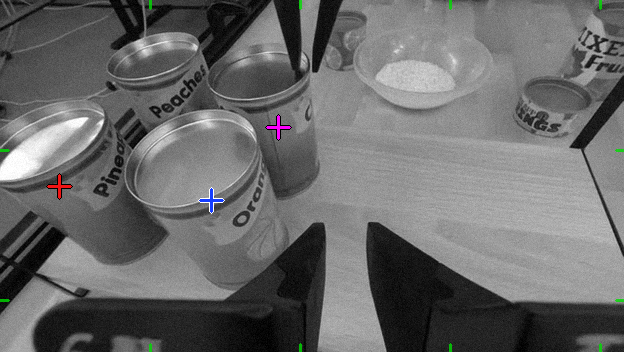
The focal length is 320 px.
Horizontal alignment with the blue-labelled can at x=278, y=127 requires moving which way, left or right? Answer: left
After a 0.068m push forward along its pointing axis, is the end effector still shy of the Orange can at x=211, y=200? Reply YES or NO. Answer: NO
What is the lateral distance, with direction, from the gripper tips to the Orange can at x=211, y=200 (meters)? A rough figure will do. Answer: left by 0.06m
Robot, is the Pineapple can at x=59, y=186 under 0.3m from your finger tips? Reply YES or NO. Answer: YES
